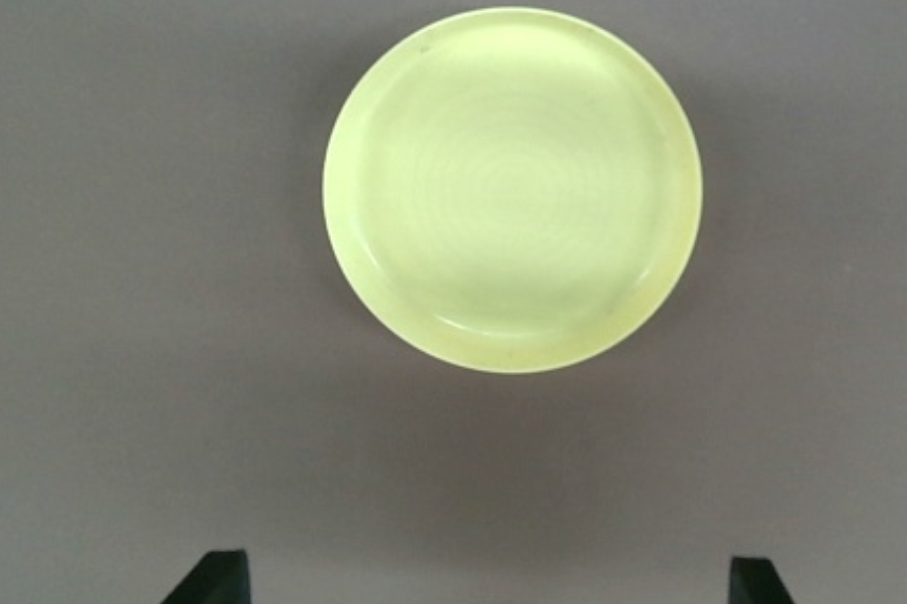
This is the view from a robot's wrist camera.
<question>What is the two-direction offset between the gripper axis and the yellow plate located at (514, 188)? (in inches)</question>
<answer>Left by 0.2 inches and up by 3.0 inches</answer>
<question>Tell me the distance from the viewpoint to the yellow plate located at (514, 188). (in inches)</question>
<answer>Approx. 16.2 inches</answer>
